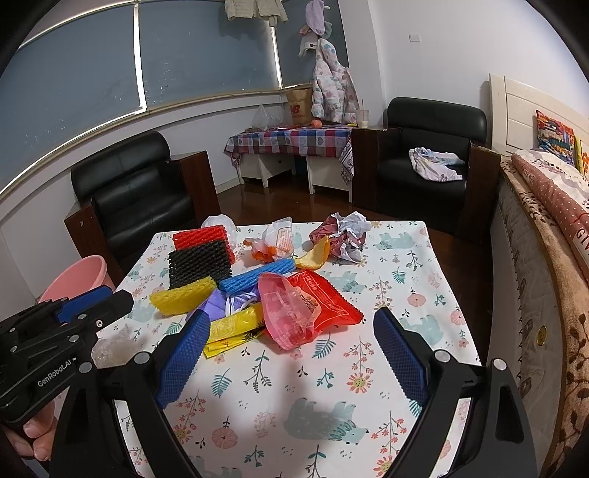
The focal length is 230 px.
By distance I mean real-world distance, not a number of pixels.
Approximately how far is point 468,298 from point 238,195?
6.363 ft

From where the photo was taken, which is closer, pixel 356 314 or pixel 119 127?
pixel 356 314

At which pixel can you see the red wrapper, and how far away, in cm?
[320,302], 22.8 cm

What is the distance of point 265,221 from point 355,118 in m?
1.169

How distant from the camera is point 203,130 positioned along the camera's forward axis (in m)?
1.764

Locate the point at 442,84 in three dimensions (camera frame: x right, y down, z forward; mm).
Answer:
(1166, -1292, 1117)

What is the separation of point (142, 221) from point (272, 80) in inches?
85.33

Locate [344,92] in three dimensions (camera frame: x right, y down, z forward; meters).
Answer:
(0.421, -1.289, 1.506)

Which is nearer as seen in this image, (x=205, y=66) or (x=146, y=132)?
(x=146, y=132)

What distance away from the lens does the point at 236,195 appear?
2.041 meters

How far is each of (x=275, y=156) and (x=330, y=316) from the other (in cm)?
209.9

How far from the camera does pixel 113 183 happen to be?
1156 mm

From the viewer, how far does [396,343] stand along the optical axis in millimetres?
83

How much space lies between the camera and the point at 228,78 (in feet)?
5.550

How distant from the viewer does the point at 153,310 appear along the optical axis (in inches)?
10.51

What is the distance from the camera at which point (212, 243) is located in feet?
0.968

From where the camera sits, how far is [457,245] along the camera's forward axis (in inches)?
40.10

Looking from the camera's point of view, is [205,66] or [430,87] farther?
[205,66]
